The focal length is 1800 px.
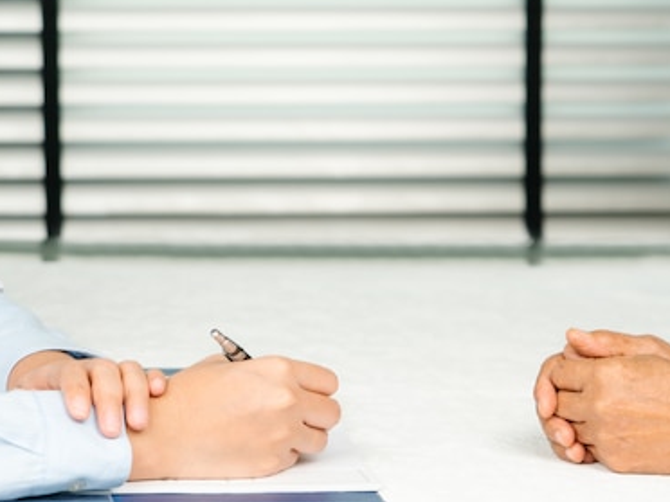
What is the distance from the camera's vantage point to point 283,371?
1.95 metres

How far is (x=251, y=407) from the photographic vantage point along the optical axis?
1945mm

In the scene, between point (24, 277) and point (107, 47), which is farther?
point (107, 47)

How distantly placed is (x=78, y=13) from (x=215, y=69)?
422mm

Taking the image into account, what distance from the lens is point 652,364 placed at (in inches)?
80.7

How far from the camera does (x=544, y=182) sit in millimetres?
5249

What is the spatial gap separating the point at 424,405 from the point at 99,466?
795 mm

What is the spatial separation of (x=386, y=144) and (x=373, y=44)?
0.29m

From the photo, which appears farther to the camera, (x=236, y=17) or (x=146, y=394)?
(x=236, y=17)

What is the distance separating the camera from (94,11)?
516cm

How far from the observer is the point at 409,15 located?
5194 millimetres

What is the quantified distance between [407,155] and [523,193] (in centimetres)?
35

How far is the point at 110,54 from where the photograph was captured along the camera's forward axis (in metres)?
5.16

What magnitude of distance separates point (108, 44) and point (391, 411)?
282 cm

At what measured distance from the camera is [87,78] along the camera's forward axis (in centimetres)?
519

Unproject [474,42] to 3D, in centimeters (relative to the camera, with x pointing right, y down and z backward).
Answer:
(40, -61, -522)

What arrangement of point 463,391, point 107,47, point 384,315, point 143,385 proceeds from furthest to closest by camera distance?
point 107,47, point 384,315, point 463,391, point 143,385

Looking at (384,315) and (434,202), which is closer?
(384,315)

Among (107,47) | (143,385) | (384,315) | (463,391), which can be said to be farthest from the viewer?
(107,47)

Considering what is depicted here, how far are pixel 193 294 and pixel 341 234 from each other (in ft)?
4.58

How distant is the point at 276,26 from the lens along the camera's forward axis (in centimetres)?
519

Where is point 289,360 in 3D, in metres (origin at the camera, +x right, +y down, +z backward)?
(-0.05, 0.12, -1.99)

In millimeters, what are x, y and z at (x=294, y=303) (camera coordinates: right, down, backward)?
(-85, 109, -3770)
